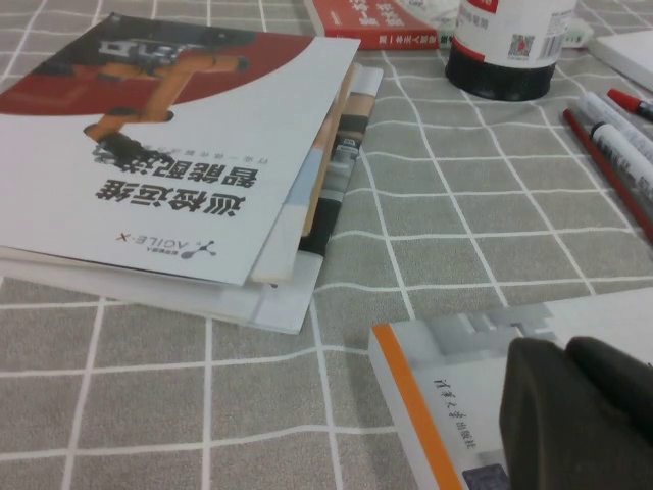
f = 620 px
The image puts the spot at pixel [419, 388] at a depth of 24.1 cm.
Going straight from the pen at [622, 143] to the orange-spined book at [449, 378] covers 24.8 cm.
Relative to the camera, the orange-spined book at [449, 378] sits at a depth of 24.6 cm.
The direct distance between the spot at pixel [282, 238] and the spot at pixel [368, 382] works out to 8.4 cm.
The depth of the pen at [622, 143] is 40.6 cm.
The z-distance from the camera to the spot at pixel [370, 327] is 28.7 cm.
